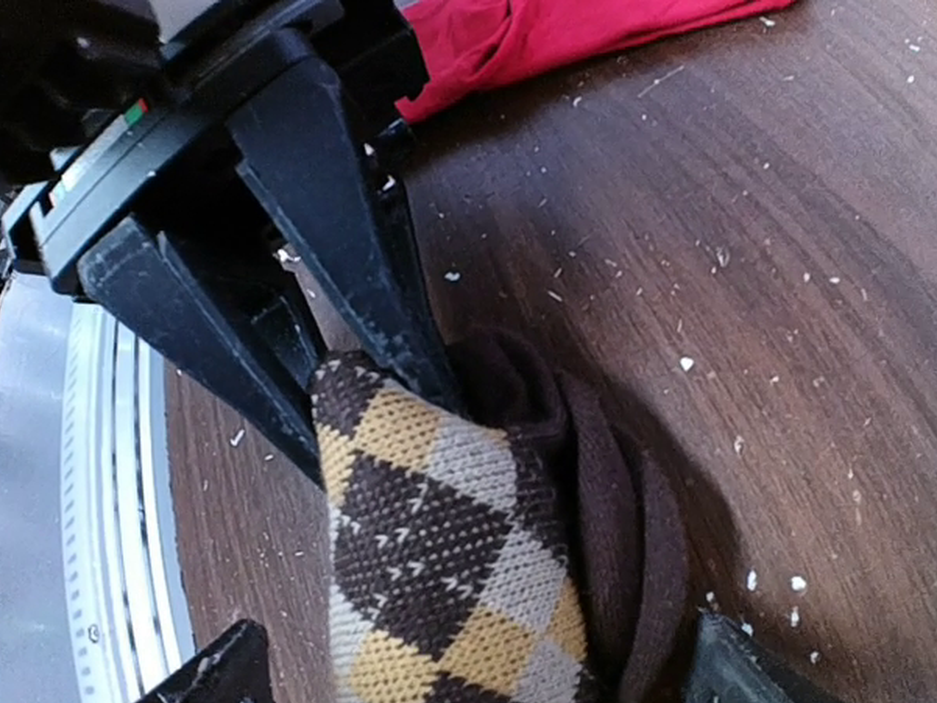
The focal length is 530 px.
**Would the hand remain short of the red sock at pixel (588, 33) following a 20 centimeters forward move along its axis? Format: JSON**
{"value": false}

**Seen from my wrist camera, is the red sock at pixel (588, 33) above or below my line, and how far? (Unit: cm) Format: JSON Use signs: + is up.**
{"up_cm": 13.0}

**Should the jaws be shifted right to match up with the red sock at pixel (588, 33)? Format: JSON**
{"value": true}

